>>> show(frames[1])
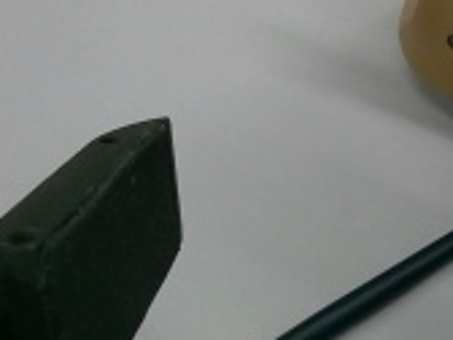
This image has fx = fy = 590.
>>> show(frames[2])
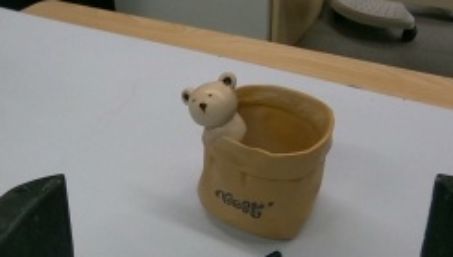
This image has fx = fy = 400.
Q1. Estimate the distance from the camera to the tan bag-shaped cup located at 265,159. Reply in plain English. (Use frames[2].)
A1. Relative to the camera, the tan bag-shaped cup located at 265,159 sits at a depth of 21.9 cm.

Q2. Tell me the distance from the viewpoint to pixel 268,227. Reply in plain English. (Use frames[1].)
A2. Along the camera's viewing axis, pixel 268,227 is 17.9 cm out.

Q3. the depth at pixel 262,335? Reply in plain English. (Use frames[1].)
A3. Pixel 262,335 appears at a camera distance of 16.4 cm.

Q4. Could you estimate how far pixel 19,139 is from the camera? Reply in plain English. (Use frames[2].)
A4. The camera depth at pixel 19,139 is 35.6 cm.

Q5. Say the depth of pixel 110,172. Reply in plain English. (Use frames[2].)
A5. From where the picture was taken, pixel 110,172 is about 31.9 cm away.

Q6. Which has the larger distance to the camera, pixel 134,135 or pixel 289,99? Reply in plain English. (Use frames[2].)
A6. Of the two, pixel 134,135 and pixel 289,99, the farther is pixel 134,135.

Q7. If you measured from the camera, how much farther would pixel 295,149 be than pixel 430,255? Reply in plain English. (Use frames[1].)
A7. The camera's distance to pixel 295,149 is greater than its distance to pixel 430,255 by 3.2 cm.

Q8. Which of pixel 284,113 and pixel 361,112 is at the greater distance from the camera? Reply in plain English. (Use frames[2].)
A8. As for pixel 284,113 and pixel 361,112, the farther away is pixel 361,112.

